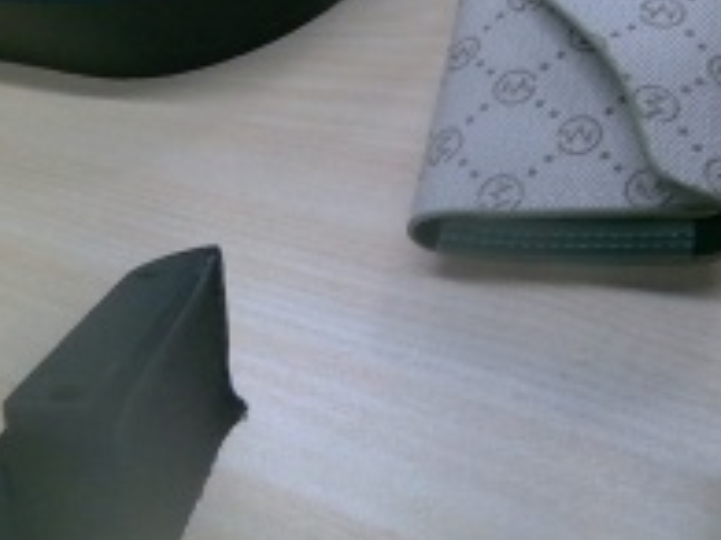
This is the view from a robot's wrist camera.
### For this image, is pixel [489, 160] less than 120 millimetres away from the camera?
no

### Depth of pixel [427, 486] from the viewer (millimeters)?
approximately 146 millimetres

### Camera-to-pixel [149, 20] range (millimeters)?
approximately 210 millimetres

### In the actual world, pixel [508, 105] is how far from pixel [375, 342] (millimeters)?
approximately 54 millimetres

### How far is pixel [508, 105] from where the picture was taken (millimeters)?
approximately 157 millimetres

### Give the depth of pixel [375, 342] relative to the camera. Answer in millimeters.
approximately 164 millimetres

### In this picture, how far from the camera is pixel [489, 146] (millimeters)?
approximately 154 millimetres

